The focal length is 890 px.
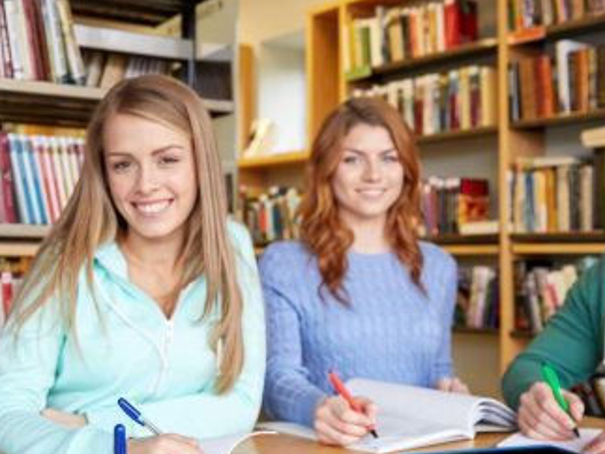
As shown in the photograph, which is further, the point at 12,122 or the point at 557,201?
the point at 557,201

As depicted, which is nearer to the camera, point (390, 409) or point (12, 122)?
point (390, 409)

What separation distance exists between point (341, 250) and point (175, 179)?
0.59m

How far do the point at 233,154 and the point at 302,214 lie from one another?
111 centimetres

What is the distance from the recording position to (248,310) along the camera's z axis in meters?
1.65

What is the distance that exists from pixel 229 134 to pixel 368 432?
2.00 m

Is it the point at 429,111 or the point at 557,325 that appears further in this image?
the point at 429,111

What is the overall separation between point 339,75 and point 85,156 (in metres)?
3.53

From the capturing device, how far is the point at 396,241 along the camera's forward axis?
86.0 inches

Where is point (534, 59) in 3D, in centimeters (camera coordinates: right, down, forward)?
(102, -74, 404)

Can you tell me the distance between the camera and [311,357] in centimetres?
202

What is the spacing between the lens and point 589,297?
192 centimetres

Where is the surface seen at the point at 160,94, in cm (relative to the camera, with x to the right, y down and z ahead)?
(-27, -25, 164)

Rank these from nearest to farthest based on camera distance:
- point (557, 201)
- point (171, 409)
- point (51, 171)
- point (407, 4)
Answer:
point (171, 409) < point (51, 171) < point (557, 201) < point (407, 4)

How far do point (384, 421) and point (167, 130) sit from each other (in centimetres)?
65

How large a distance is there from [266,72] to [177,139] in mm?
4325

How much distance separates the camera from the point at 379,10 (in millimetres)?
4774

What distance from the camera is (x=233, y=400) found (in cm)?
152

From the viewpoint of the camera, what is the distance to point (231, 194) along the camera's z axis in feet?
11.2

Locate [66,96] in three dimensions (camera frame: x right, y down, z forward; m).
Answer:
(-0.79, -0.44, 2.91)

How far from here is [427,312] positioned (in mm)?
2078

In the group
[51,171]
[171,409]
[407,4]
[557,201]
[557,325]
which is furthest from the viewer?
[407,4]

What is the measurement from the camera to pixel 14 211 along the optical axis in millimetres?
2844
